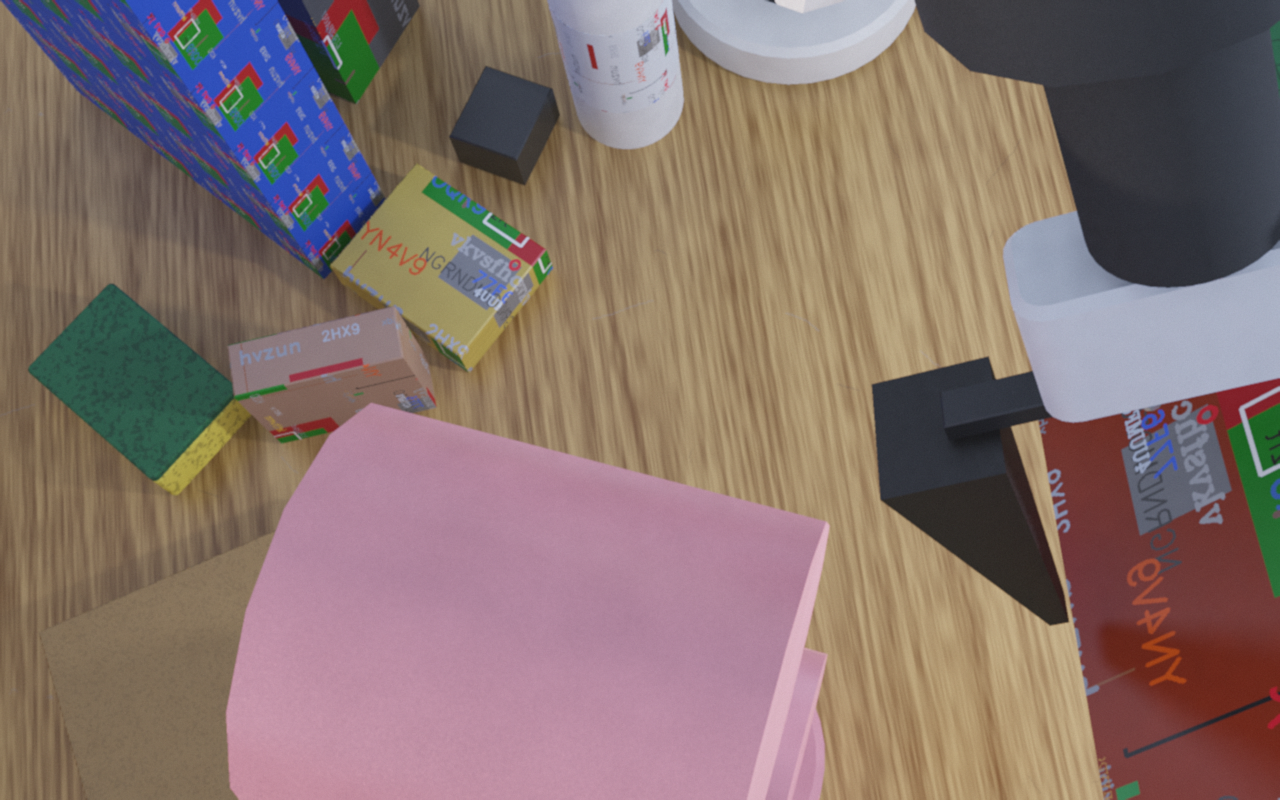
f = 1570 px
Query: depth from camera for the sponge at column 141, row 389
(Unit: mm)
Result: About 803 mm.
Query: Which is further off, the spot at column 635, row 565 or the spot at column 357, row 280?
Result: The spot at column 357, row 280.
Query: For this image, determine the depth of the box at column 443, row 266. (Unit: mm)
Result: About 819 mm.
Query: Tell me how far into the scene the block at column 505, row 125 sits, measured from the camera. (Unit: mm)
Result: About 837 mm.
Query: Depth estimate for the spot at column 1131, row 679, please. (Unit: mm)
Result: About 440 mm.
Query: distance from the block at column 505, row 125 to the sponge at column 141, row 389 in mm?
Result: About 234 mm.
Query: Report the depth difference of the spot at column 1000, row 334 with respect to the spot at column 679, row 691. (Unit: mm)
Result: About 519 mm.
Query: How distant is the box at column 443, row 266 from the spot at column 357, row 280 in mm?
Result: About 46 mm.
